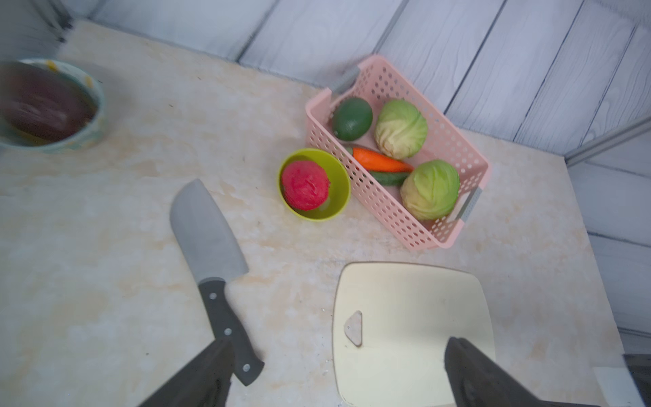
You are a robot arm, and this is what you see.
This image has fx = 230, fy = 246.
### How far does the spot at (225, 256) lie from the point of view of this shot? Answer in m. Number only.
0.318

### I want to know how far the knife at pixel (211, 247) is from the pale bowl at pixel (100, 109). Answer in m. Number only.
0.209

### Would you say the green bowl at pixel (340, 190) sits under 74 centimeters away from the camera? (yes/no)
Yes.

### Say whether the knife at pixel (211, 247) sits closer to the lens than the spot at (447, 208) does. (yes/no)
Yes.

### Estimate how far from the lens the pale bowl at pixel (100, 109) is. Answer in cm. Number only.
28.7

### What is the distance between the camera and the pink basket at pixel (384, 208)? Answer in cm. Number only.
35.9

